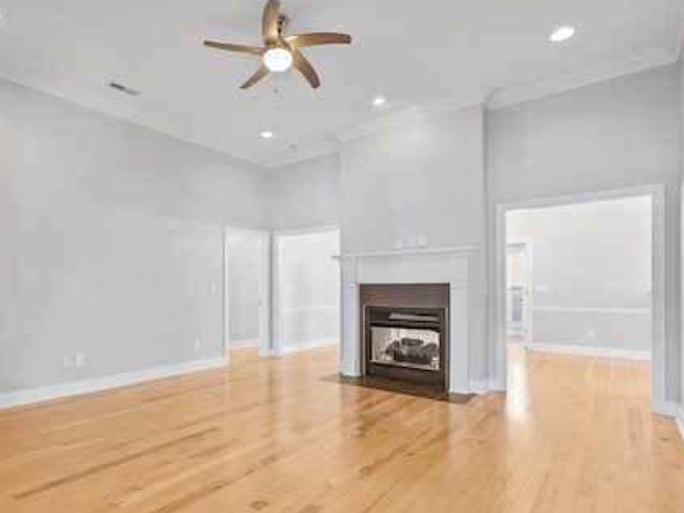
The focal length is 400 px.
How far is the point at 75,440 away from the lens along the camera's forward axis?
2.69 metres

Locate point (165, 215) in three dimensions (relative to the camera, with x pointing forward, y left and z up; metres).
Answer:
(5.08, 2.38, 0.53)

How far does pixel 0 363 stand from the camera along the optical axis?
3.34 m

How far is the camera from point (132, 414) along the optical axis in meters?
3.34

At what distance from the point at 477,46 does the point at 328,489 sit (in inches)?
153

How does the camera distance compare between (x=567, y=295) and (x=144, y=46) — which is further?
(x=567, y=295)

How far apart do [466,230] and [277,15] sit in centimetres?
298

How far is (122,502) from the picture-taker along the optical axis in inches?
75.2

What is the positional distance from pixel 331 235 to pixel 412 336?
419cm

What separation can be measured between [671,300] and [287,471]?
376 centimetres

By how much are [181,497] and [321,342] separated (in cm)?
624

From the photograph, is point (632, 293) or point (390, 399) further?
point (632, 293)

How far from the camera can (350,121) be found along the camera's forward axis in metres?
5.40

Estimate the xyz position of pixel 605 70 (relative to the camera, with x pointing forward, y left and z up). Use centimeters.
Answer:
(447, -248, 176)

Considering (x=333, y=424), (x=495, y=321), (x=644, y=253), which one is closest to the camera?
(x=333, y=424)

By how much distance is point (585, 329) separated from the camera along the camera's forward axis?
24.9 feet

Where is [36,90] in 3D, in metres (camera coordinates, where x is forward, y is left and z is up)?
(3.89, 3.20, 1.73)

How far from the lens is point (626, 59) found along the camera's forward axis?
4.35 metres

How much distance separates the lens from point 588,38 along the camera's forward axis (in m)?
4.01

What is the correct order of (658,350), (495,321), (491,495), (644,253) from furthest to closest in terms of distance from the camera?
(644,253)
(495,321)
(658,350)
(491,495)

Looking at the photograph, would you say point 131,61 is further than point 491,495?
Yes

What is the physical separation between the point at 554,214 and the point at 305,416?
661 cm

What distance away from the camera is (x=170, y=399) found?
12.6 feet
